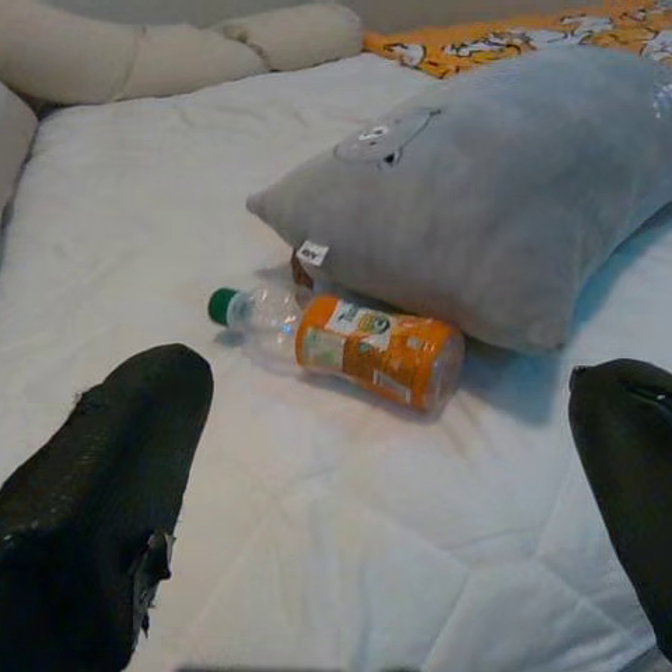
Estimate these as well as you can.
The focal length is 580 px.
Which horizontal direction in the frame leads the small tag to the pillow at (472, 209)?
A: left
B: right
B
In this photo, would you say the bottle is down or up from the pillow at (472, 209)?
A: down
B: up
A
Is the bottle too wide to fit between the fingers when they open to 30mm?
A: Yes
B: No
A
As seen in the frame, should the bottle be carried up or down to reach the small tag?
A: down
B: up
B
